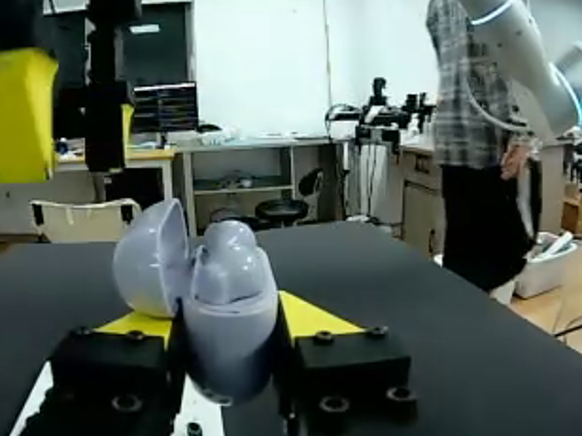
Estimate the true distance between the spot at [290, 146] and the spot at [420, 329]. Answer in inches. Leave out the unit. 93.4
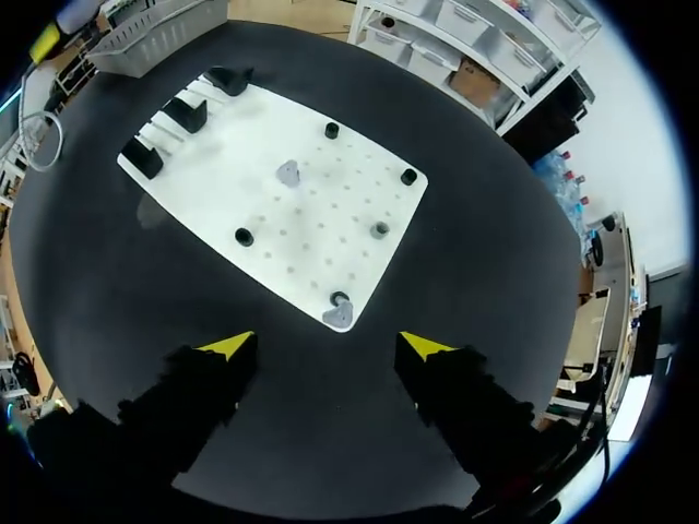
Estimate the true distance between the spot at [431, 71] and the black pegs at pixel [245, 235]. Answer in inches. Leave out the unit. 61.3
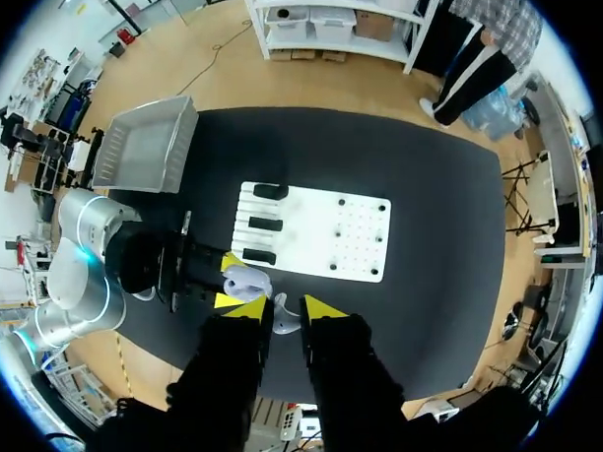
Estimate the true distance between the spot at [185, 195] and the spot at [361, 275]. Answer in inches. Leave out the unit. 16.1
